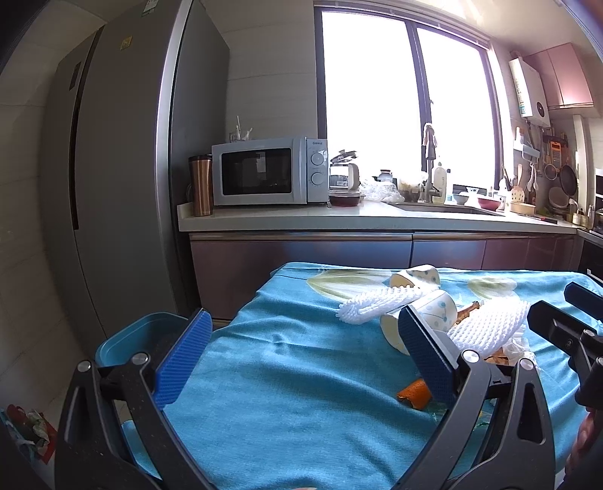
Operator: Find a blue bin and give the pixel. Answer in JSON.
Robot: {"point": [132, 339]}
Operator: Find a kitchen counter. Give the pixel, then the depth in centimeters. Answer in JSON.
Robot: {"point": [377, 221], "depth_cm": 67.1}
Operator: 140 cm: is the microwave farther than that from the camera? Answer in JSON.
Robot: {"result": false}
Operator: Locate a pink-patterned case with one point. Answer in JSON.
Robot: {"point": null}
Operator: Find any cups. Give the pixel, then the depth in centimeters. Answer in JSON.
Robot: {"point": [433, 313], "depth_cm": 21.9}
